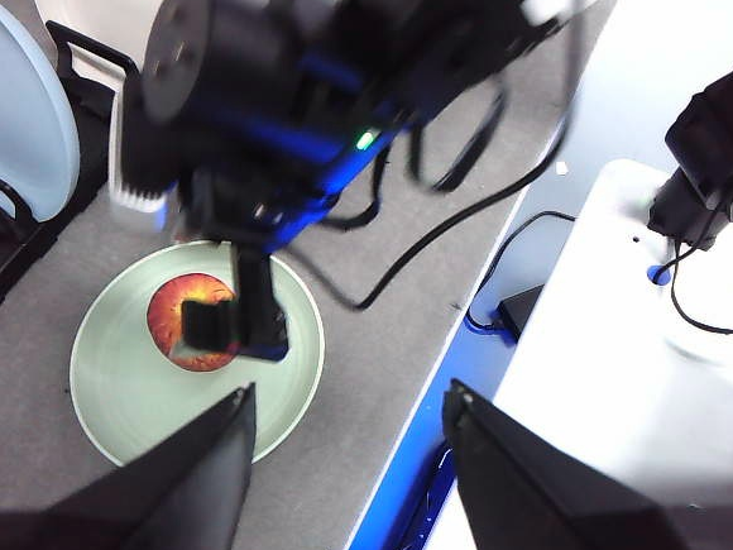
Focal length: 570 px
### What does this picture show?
A black robot arm with a blue glow and a green light reaches over a pale green plate holding a red and yellow apple on a grey surface, with a dark rack at the left and a white surface with cables at the right.

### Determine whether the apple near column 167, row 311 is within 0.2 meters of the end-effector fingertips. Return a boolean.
false

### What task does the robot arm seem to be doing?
It seems to be picking up an apple from a plate or putting it down there.

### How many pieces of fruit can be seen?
Just one

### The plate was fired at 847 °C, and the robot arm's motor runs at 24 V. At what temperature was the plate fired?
The plate was fired at 847 °C.

